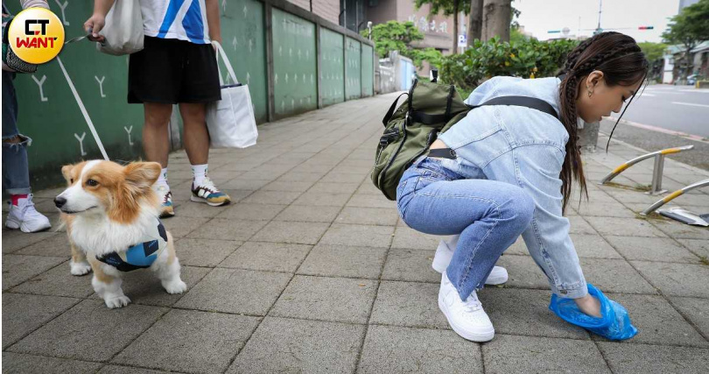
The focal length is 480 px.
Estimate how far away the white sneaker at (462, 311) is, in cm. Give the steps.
Opposite edges: (444, 271), (480, 342)
Actual span across the view ~ 32.9 cm
Span in pixels = sqrt((480 - 444)**2 + (342 - 271)**2) = 80 px
Depth = focal length * actual span / span in pixels = 480 * 32.9 / 80 = 197.4 cm
